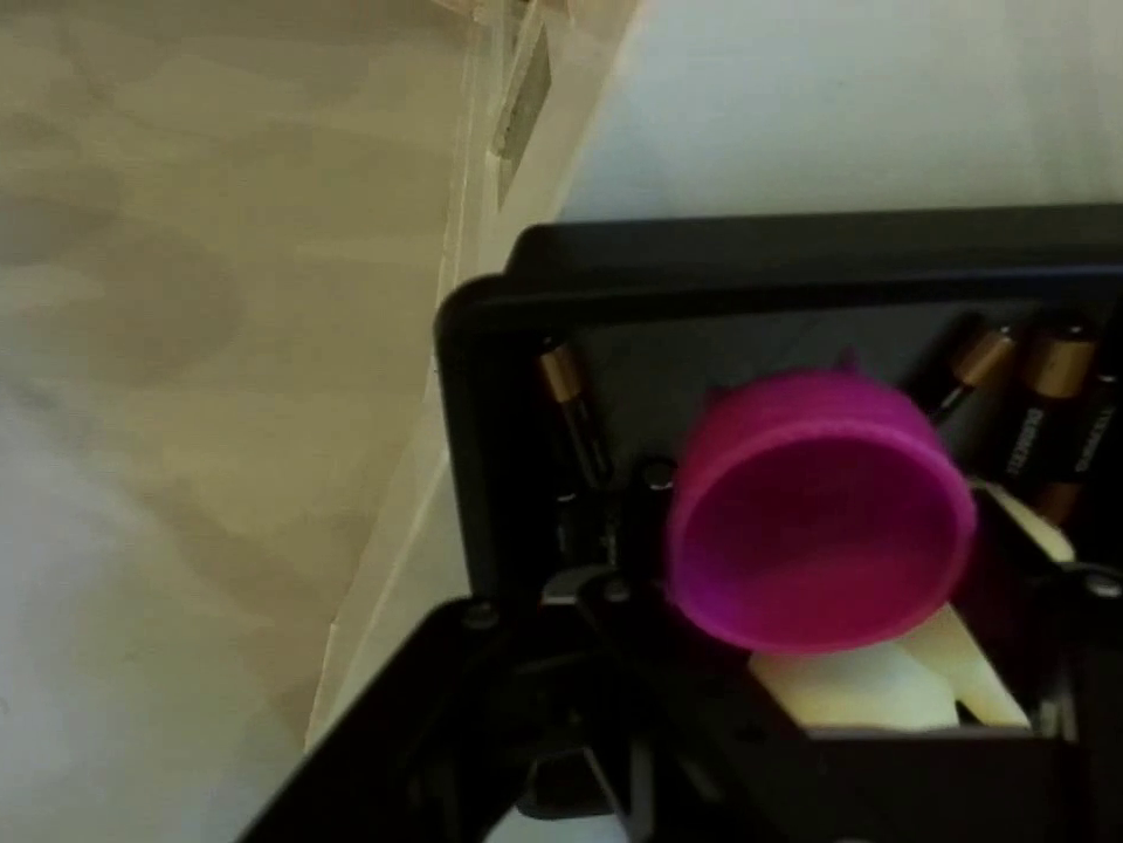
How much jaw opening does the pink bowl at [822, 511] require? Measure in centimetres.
About 5 centimetres

